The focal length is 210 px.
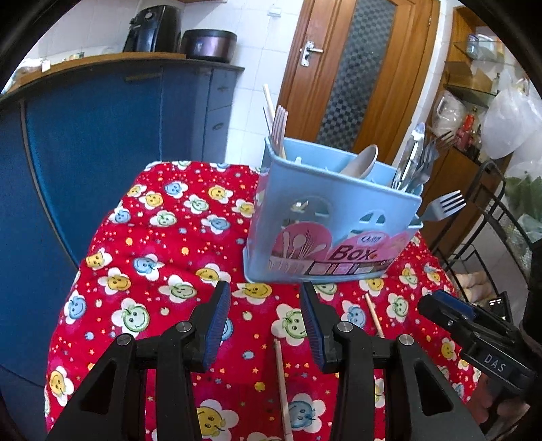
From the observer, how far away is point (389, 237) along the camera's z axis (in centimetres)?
18.5

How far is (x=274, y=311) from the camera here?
18.3 centimetres

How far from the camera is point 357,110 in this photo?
3.494 ft

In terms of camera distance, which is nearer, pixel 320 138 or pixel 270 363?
pixel 270 363

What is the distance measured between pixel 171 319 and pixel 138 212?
0.593ft

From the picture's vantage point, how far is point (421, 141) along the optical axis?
17.7 cm

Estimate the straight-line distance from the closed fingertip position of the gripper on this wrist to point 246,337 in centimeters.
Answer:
6.8

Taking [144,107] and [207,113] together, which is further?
[207,113]

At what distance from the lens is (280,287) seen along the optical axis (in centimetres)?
20.6

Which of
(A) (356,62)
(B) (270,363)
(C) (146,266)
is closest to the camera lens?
(B) (270,363)

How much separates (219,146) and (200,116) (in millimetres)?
420

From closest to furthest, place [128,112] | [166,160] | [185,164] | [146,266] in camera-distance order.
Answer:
[146,266]
[185,164]
[128,112]
[166,160]

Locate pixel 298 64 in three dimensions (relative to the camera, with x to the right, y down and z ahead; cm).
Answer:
(18.8, -99.6, 93.6)

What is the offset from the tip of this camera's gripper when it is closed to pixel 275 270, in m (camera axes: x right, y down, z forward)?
(0.009, 0.002, 0.072)

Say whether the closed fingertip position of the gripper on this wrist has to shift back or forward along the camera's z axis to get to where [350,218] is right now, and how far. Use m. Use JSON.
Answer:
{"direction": "forward", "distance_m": 0.029}

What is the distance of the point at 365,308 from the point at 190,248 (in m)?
0.214

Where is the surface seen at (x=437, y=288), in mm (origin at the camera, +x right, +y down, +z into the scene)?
(273, 90, 245)

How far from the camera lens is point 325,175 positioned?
134mm

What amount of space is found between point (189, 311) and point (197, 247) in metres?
0.090

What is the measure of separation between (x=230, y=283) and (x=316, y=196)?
4.97 inches

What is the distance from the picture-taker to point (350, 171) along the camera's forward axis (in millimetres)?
155

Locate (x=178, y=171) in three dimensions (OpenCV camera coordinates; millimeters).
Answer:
(-163, -112, 350)

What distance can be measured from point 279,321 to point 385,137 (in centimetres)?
141.4

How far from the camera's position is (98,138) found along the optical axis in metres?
0.343

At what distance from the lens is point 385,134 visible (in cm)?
111.4

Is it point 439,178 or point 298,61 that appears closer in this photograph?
point 439,178

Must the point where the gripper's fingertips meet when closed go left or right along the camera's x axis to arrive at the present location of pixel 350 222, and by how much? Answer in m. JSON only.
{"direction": "right", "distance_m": 0.069}
